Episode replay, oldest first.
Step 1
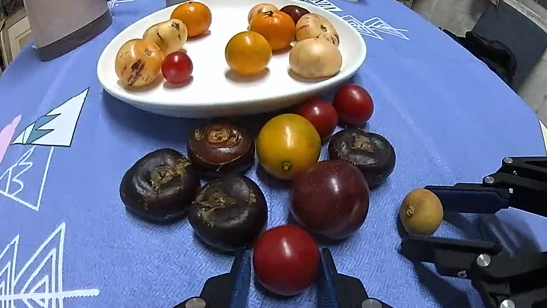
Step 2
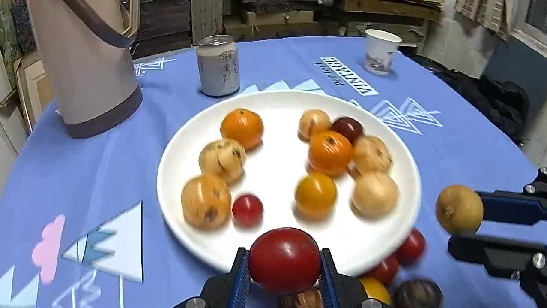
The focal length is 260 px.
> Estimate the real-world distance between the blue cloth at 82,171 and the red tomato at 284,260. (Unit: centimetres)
33.1 centimeters.
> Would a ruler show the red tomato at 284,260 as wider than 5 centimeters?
No.
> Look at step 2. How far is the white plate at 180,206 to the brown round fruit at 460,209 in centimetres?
21.1 centimeters.
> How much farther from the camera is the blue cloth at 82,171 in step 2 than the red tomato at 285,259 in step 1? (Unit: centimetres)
17.6 centimeters.
